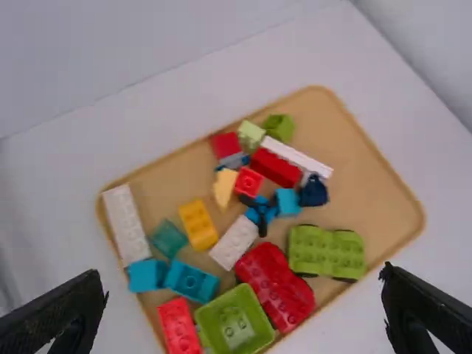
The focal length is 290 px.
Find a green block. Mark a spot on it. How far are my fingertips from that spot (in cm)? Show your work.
Where the fingertips would meet: pixel (243, 284), depth ≈ 9.5 cm
Green block: pixel (233, 322), depth ≈ 31.4 cm
Forward = object depth - fingertip depth = 31.4 - 9.5 = 21.9 cm
Right of the fingertips ≈ -1.0 cm
Down from the fingertips ≈ 12.2 cm
Total distance = √(forward² + right² + down²) = √(21.9² + (-1.0)² + 12.2²) = 25.1 cm
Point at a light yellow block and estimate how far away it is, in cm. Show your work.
Pixel: (226, 176)
Edges: (218, 204), (228, 169)
Size in the image = √((228 - 218)² + (204 - 169)²) = 36 px
Real size ≈ 4.7 cm
Distance = focal length × real size / size in the image = 290 × 4.7 / 36 = 37.9 cm
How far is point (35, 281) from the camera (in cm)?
32.8
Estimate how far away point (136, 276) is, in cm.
31.5
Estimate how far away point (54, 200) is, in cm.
36.2
